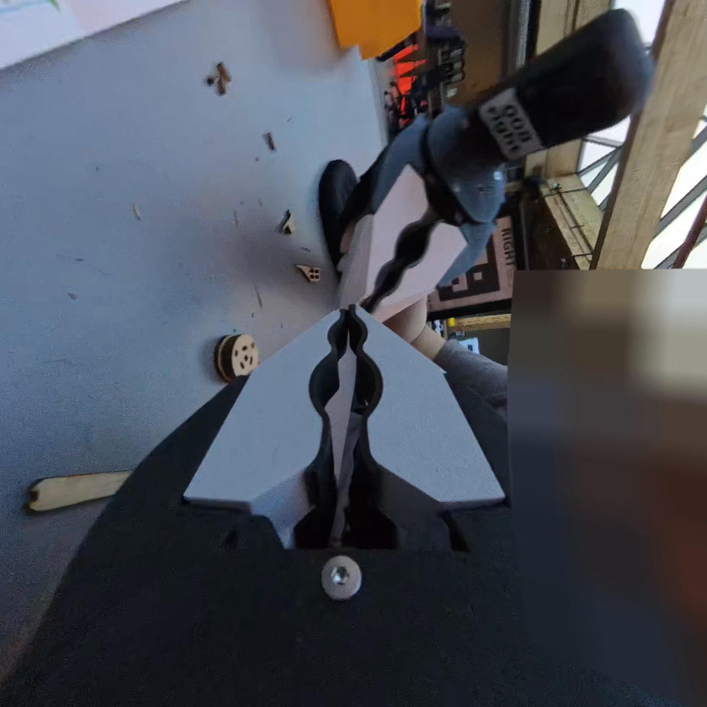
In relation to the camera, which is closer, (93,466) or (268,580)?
(268,580)

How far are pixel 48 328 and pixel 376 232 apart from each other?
0.466ft

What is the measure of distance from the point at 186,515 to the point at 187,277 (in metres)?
0.123

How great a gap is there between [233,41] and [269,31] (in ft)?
0.223

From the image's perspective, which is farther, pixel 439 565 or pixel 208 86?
pixel 208 86

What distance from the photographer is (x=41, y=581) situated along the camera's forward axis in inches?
3.88

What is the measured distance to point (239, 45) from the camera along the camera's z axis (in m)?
0.203

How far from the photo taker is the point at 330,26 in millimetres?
386

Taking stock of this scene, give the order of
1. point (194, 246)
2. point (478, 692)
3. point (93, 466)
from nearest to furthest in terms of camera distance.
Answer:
point (478, 692), point (93, 466), point (194, 246)

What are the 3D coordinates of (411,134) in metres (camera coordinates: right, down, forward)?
(0.033, -0.127, 0.189)

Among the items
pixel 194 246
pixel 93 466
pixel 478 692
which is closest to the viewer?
pixel 478 692

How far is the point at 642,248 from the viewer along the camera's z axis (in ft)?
14.893

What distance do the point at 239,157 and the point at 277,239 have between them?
0.058 metres

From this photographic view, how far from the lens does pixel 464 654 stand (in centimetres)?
4.5

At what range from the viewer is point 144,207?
13.4 cm

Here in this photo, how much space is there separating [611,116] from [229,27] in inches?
8.44

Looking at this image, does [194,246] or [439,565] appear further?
[194,246]

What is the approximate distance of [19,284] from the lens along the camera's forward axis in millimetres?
94

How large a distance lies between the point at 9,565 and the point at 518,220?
926mm

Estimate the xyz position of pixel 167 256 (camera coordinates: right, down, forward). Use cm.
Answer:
(-8.1, -4.3, 14.5)

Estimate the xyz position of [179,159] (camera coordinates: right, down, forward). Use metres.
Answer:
(-0.081, -0.091, 0.153)

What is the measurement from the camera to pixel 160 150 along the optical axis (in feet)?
0.469

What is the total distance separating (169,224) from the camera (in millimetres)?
146
